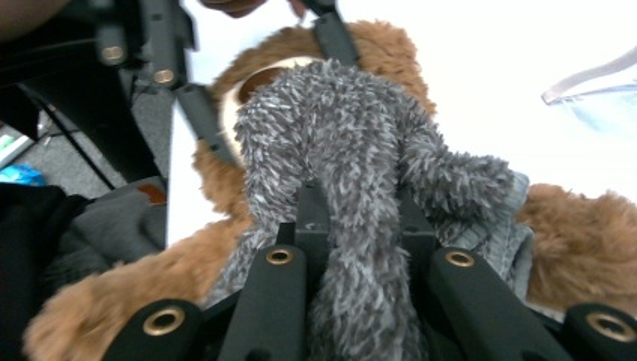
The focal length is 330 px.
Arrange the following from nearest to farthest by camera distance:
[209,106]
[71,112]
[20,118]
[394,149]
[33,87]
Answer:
[394,149], [209,106], [33,87], [71,112], [20,118]

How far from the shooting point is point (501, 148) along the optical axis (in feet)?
0.791

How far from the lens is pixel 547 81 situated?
0.866 feet

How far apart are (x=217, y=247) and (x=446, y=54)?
254 mm

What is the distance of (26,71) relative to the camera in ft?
1.017

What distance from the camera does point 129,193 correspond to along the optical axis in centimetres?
36.3

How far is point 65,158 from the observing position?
46.51 inches

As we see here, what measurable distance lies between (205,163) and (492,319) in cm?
14.4

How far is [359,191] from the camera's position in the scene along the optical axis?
0.079 metres

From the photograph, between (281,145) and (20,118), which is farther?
(20,118)

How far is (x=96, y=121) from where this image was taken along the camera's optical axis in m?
0.408

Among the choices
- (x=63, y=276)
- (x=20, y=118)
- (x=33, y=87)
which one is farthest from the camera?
(x=20, y=118)

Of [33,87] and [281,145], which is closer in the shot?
[281,145]

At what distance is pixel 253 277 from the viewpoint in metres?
0.064

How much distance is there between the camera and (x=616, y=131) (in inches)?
9.34

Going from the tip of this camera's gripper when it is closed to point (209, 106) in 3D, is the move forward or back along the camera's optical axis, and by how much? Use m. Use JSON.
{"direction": "forward", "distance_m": 0.029}

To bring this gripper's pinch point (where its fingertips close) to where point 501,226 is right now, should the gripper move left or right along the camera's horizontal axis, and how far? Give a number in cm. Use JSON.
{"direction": "right", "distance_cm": 4.5}

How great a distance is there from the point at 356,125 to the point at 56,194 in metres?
0.366

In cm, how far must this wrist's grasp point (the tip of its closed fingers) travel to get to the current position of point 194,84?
8.3

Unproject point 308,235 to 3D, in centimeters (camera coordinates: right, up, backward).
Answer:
(-0.2, -1.3, -7.5)

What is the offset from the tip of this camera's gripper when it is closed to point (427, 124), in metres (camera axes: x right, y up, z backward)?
(0.029, 0.026, -0.002)

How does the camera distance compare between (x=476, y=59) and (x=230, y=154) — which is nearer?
(x=230, y=154)

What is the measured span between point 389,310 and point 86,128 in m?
0.480

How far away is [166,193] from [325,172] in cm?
32.8

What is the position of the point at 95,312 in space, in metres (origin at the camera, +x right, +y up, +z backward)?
(-0.081, -0.048, -0.118)

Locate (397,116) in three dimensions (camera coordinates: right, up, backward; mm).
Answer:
(26, 21, -107)

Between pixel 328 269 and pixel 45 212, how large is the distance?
32.9 centimetres
